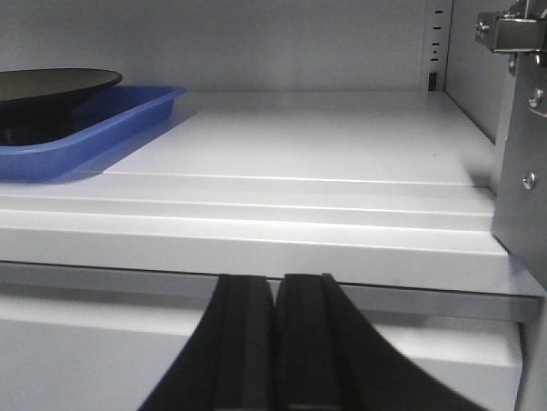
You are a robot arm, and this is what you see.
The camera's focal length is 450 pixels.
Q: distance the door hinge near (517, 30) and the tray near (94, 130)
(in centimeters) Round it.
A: About 30 cm, straight-line.
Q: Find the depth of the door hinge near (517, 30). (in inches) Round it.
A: That's 7 in.
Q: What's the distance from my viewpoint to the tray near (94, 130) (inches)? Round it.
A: It's about 14 in away.
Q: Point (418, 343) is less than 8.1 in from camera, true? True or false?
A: False.
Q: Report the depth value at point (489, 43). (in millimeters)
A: Maybe 204 mm.
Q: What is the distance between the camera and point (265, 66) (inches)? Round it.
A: 26 in, roughly.
